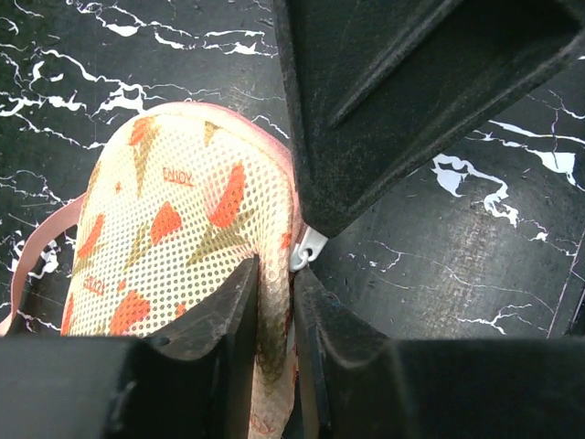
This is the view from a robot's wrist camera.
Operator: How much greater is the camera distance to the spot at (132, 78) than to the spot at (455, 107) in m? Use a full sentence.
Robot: The extra depth of the spot at (132, 78) over the spot at (455, 107) is 0.198 m.
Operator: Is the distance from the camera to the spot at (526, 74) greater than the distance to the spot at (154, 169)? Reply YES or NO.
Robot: NO
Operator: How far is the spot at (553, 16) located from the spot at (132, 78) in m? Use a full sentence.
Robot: In the real scene, the spot at (553, 16) and the spot at (132, 78) are separated by 0.280 m, point to point.
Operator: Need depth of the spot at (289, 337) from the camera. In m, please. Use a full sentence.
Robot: Looking through the camera, the spot at (289, 337) is about 0.135 m away.
